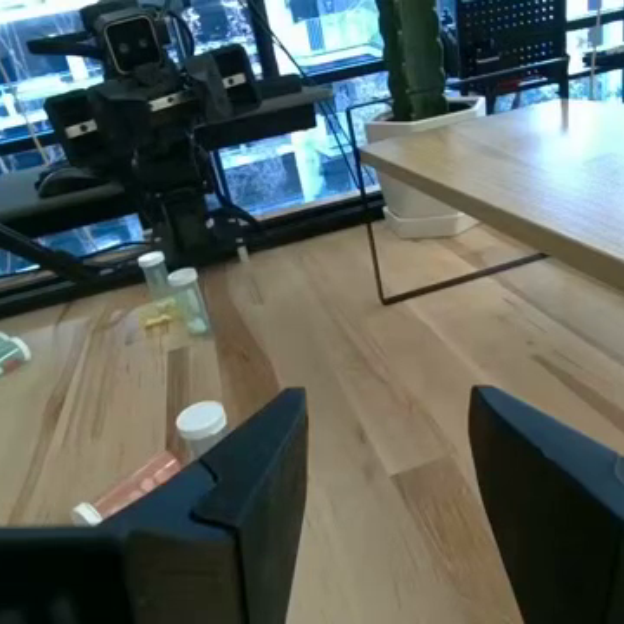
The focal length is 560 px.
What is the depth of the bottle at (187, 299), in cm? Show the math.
True size ≈ 6.4 cm
Edges: (180, 269), (196, 333)
Size in pixels = sqrt((196 - 180)^2 + (333 - 269)^2) = 66 px
Depth = focal length * true size / size in pixels = 560 * 6.4 / 66 = 54.3 cm
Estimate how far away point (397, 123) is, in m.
0.60
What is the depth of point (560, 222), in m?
0.23
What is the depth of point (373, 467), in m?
0.34
